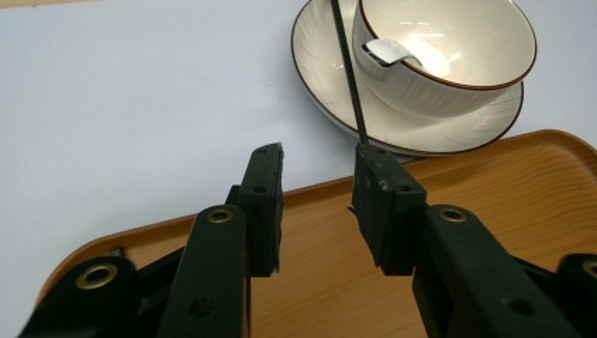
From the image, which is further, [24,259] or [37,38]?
[37,38]

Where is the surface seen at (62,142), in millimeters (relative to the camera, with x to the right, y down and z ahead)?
(-152, -17, 195)

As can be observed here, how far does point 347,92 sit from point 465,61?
0.090m

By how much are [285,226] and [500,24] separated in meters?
0.201

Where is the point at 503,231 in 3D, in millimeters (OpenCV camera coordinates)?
(137, 42, 204)

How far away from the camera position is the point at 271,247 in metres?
0.082

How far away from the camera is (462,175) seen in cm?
22.0

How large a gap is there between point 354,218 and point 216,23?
20.3 centimetres

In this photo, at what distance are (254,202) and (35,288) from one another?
16.0cm

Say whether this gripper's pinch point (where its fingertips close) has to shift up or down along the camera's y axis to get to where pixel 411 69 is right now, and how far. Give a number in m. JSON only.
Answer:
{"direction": "up", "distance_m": 0.056}

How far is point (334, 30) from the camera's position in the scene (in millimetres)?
255

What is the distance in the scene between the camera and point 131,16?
0.829 feet

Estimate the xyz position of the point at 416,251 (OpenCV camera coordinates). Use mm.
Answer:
(31, 22, 82)

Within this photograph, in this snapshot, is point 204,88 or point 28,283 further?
point 204,88

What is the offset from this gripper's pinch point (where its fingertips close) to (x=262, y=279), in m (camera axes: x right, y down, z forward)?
(-0.030, 0.059, 0.058)

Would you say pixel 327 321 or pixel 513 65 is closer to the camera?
pixel 327 321

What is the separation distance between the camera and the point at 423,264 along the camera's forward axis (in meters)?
0.078

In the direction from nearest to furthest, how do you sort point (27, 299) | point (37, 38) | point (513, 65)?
point (27, 299) < point (513, 65) < point (37, 38)

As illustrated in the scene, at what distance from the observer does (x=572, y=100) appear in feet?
0.906

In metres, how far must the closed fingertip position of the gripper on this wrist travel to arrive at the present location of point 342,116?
0.110

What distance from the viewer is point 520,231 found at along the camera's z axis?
20.5cm

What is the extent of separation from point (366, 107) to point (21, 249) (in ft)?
0.762

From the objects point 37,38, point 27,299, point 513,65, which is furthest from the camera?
point 37,38

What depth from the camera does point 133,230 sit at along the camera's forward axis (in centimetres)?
16.5

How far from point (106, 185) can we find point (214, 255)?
163 mm

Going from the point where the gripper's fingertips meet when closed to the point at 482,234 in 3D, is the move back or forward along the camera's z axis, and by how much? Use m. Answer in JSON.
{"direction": "back", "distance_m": 0.045}

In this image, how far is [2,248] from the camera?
165 mm
